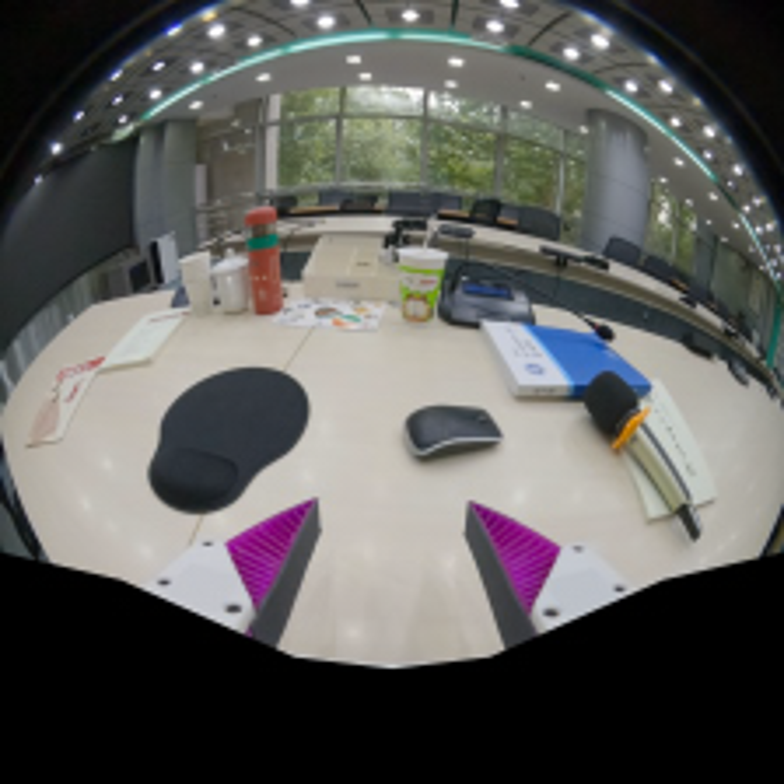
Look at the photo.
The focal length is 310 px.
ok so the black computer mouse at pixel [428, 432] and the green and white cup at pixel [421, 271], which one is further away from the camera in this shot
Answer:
The green and white cup.
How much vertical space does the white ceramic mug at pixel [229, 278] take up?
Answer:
4.3 inches.
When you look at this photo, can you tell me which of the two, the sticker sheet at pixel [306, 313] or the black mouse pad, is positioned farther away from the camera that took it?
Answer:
The sticker sheet.
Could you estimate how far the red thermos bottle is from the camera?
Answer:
18.9 inches.
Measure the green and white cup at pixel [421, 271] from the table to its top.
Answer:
5.2 inches.
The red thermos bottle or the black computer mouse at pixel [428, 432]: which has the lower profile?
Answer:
The black computer mouse.
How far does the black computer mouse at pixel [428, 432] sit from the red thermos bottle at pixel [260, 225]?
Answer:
19.2 inches.
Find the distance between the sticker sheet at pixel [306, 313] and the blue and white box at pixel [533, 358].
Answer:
17.1 inches.
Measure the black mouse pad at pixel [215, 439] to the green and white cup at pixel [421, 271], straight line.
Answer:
15.9 inches.
